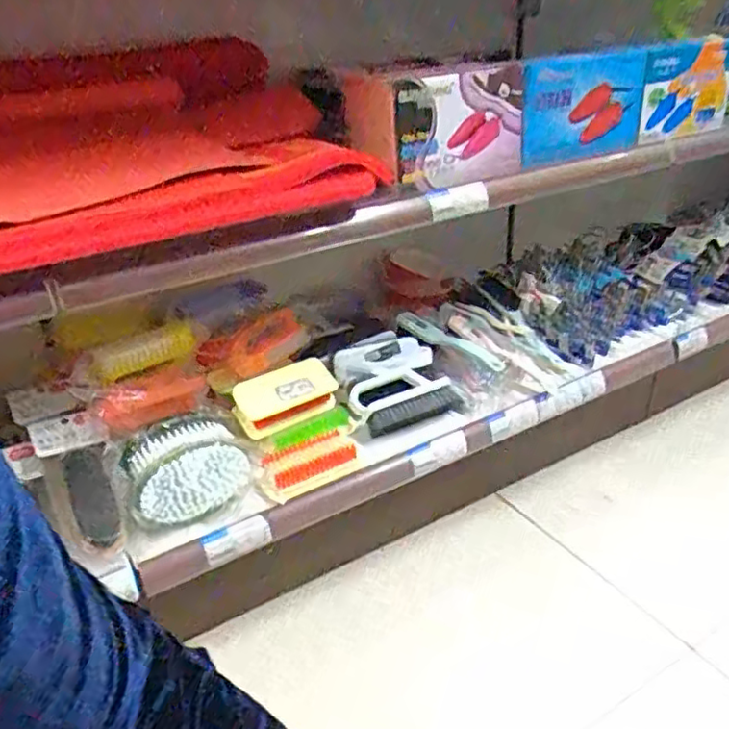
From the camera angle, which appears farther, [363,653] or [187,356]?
[187,356]

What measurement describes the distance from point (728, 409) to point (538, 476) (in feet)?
1.286

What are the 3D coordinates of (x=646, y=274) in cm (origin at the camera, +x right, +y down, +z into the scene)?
(54.1, -17.2, 126.4)

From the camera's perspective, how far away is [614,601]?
897 millimetres

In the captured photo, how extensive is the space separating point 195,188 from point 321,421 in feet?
1.171

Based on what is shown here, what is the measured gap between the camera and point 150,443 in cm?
81.0

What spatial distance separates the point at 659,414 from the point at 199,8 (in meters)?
0.985

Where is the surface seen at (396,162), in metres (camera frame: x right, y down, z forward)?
(0.039, -0.247, 0.803)

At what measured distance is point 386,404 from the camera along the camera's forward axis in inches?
36.32

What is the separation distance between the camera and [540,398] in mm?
974

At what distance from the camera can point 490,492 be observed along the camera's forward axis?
3.486 ft

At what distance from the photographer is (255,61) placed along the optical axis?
706 mm

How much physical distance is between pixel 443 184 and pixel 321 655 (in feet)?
2.007

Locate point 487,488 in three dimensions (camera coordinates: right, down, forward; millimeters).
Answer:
(195, 196, 1047)

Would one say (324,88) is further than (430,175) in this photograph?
Yes

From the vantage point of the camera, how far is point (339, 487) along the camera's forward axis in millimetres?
844

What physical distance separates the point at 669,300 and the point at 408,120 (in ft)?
1.957

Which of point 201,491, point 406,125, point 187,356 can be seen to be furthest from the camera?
point 187,356

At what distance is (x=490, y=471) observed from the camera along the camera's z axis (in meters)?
1.017

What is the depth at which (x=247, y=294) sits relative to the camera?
1.056 metres

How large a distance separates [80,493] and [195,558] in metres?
0.166

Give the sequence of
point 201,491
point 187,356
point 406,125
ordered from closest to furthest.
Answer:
point 201,491 → point 406,125 → point 187,356

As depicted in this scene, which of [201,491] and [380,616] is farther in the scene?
[380,616]
